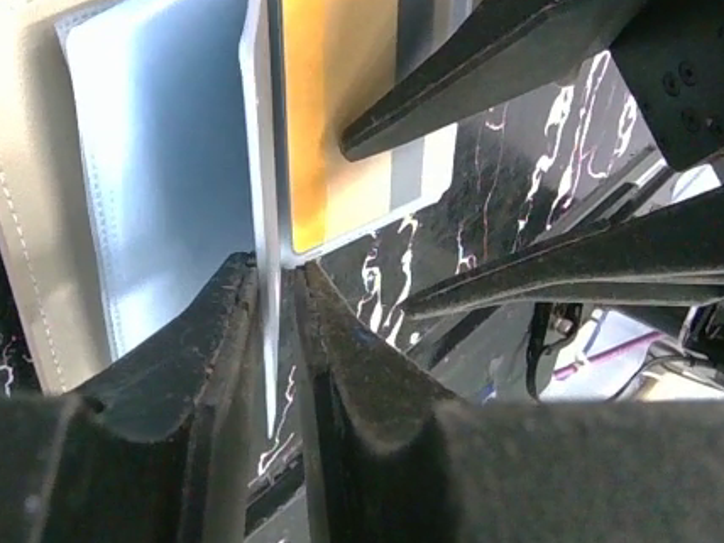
Which way, up or down in the image, would the orange card @ x=342, y=43 have to slide to end up at the light blue card @ x=164, y=144?
Answer: down
To get to the orange card @ x=342, y=43 in this view, which way must the light blue card @ x=164, y=144 slide, left or right?
Answer: right
Is advancing the gripper 1 cm enough to take its fingertips past the light blue card @ x=164, y=144?
Answer: nope
